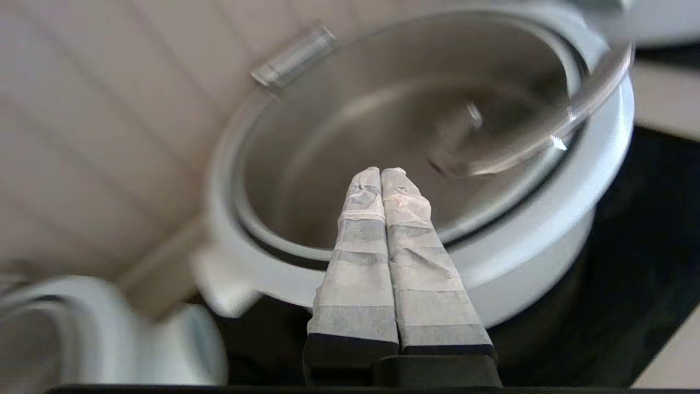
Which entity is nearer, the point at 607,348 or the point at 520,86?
the point at 607,348

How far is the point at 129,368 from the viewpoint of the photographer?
239 mm

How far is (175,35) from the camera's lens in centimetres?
38.7

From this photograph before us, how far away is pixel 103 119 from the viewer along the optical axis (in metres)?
0.37

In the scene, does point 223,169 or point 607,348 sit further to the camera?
point 223,169

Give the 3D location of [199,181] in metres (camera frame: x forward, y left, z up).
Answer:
(0.453, 0.194, 0.026)

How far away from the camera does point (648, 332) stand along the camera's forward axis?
245mm

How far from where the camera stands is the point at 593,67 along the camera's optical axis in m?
0.25

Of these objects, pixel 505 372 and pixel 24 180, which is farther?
pixel 24 180

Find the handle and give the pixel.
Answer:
(525,148)

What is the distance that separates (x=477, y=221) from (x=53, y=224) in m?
0.44

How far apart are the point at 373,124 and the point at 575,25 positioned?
0.23 meters

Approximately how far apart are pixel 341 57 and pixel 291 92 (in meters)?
0.07

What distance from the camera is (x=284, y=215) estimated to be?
376 millimetres

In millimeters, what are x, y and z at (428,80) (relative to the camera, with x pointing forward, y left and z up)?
(421, -91, 144)

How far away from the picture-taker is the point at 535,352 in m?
0.26

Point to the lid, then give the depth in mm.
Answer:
[383,110], 448 mm

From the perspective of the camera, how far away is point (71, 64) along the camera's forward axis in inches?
13.22

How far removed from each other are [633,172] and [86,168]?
0.55 metres
